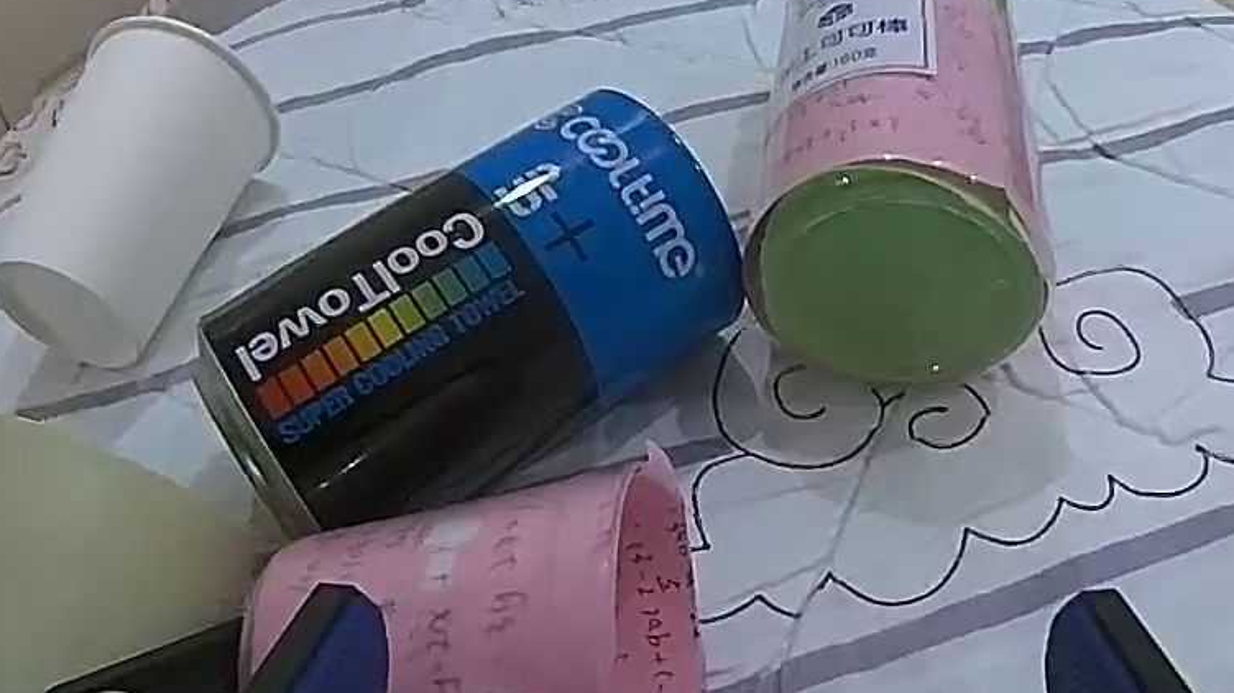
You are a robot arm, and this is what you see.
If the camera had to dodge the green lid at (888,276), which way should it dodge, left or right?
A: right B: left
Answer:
B
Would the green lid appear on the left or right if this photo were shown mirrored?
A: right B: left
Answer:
B
